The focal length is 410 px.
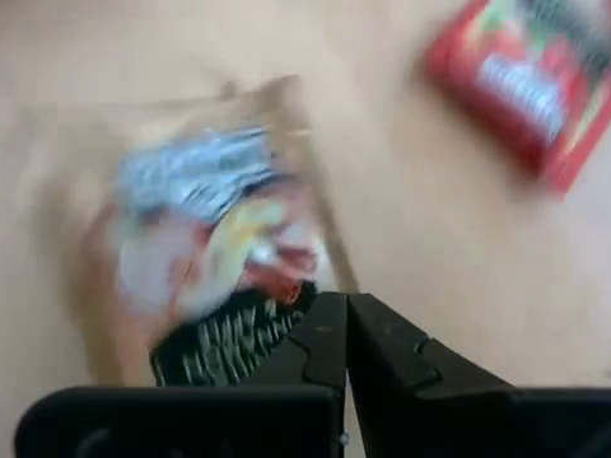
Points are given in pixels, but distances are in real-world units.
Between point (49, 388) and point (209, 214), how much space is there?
0.056 meters

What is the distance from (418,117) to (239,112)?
0.190 feet

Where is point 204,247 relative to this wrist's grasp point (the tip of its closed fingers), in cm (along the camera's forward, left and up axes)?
(0.1, 3.8, 1.4)

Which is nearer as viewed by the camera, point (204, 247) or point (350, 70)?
point (204, 247)

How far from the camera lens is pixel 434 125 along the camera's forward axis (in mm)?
136

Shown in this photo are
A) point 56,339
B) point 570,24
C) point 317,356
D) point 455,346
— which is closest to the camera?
point 317,356

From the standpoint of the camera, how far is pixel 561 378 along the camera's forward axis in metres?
0.132

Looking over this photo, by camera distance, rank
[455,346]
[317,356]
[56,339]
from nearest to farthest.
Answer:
[317,356] < [56,339] < [455,346]

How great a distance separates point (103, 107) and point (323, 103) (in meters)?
0.062

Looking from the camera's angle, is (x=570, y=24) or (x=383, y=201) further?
(x=570, y=24)

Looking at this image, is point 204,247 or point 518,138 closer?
point 204,247

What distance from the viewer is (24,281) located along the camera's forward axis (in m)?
0.098

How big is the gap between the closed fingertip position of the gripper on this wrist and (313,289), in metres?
0.011

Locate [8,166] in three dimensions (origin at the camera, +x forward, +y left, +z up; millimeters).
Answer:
(101, 73, 16)

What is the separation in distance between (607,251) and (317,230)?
0.110m

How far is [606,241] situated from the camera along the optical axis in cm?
14.8

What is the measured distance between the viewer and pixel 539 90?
0.141 meters

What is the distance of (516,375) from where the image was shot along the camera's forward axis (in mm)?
128

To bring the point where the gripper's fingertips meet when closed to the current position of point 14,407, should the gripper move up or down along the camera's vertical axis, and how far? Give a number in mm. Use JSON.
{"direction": "down", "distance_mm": 21}

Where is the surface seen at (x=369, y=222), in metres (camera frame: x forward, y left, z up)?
(0.124, -0.019, 0.002)

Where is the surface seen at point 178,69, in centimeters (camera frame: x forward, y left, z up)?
(11.6, 3.6, 4.5)

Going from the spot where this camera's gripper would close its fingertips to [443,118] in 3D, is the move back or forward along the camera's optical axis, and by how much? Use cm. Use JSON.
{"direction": "forward", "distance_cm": 2.8}

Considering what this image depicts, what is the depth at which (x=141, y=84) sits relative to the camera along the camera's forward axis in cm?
11.2

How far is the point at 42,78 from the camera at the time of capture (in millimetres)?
106

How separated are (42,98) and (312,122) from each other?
0.072m

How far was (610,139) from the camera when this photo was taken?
156 mm
